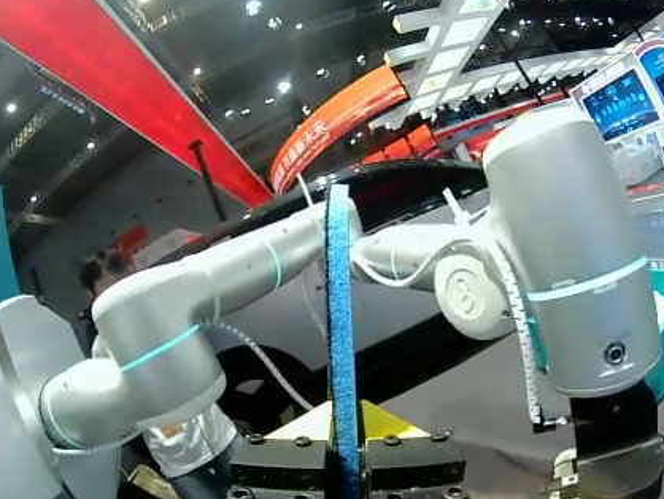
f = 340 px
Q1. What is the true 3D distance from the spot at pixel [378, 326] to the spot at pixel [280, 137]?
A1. 5.66 m.

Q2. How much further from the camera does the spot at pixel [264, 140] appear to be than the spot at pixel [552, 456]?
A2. 6.67 m.

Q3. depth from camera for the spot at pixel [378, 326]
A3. 2.69 m.

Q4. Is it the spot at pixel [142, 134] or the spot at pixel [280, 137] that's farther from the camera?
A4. The spot at pixel [280, 137].

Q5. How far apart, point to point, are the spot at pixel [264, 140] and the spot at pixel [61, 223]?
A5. 5.19 m.

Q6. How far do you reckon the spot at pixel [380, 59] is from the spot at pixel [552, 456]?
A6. 7.36 m.

